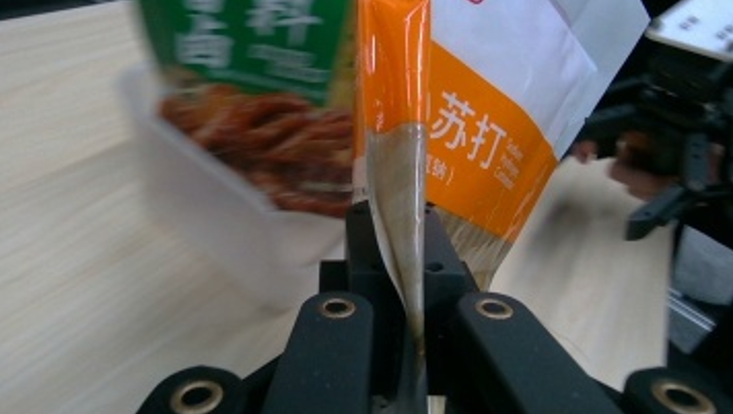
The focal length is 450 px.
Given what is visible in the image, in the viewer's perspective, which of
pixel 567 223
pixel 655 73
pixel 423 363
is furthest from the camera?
pixel 567 223

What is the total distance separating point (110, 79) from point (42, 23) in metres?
0.106

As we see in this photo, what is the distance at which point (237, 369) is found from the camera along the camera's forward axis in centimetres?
23.4

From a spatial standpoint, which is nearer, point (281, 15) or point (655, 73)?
point (281, 15)

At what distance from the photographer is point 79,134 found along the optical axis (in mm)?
315

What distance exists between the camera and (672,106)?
1.034ft

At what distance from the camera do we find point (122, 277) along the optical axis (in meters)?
0.250

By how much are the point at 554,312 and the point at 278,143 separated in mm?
233

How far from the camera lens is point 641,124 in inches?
12.85

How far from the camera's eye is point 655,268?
1.334ft

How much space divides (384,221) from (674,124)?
312 millimetres

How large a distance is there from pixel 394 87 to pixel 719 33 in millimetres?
304

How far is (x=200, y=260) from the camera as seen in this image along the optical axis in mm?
273

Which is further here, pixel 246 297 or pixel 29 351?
pixel 246 297

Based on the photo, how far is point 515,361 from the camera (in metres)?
0.062

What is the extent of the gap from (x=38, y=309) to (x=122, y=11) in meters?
0.350

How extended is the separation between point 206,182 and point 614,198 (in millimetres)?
408

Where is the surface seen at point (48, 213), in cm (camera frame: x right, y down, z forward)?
(-19.4, 0.4, 26.3)

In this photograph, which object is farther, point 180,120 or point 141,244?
point 141,244

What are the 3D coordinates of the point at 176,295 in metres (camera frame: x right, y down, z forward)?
(-0.110, 0.051, 0.252)

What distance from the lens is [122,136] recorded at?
0.326 metres

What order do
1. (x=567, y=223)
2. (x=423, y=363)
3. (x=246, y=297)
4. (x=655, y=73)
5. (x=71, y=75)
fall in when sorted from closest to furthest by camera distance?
(x=423, y=363)
(x=246, y=297)
(x=655, y=73)
(x=71, y=75)
(x=567, y=223)

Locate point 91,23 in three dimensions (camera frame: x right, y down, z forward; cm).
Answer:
(-26.5, -17.7, 41.8)
